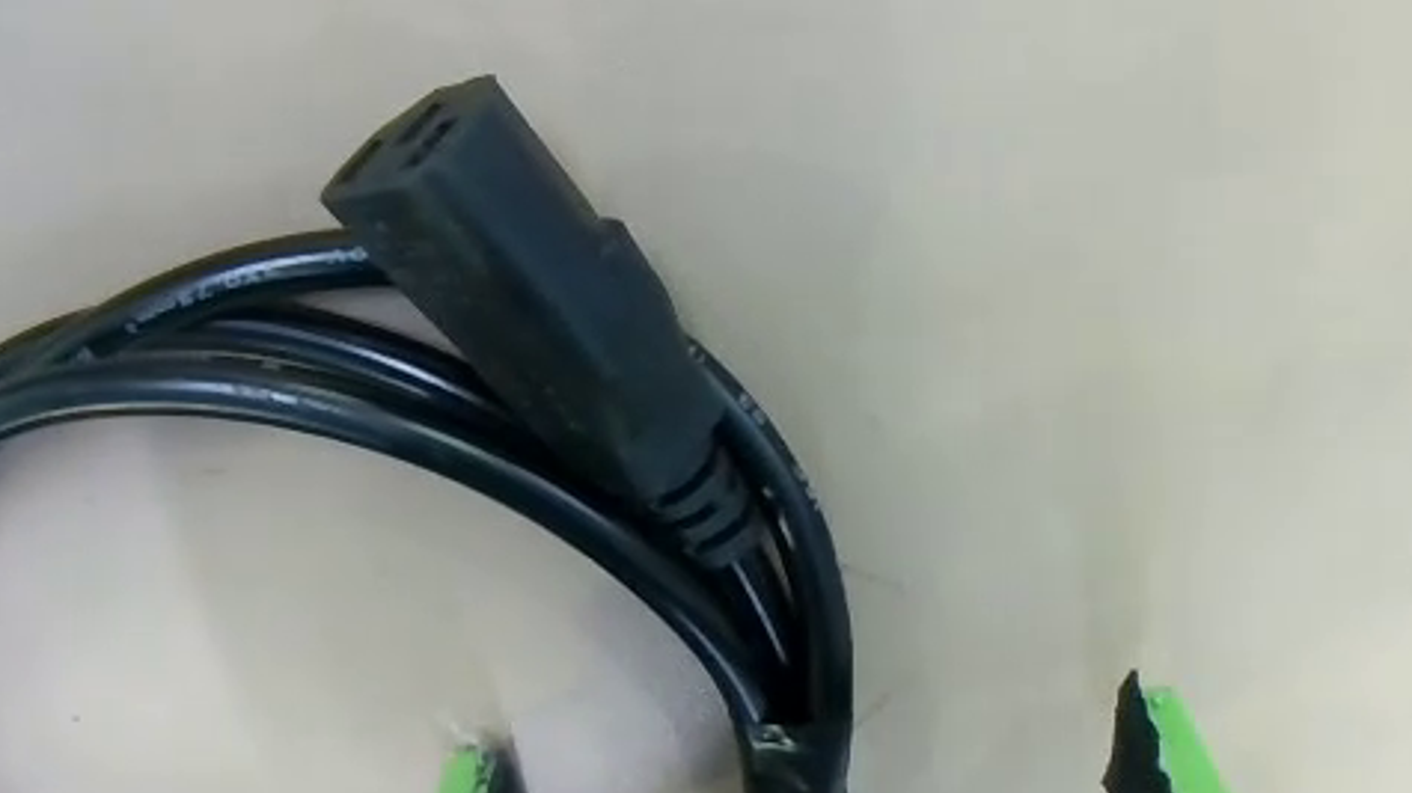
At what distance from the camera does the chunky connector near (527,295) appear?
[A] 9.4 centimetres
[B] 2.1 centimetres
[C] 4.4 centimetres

A

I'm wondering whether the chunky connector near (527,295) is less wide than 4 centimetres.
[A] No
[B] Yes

B

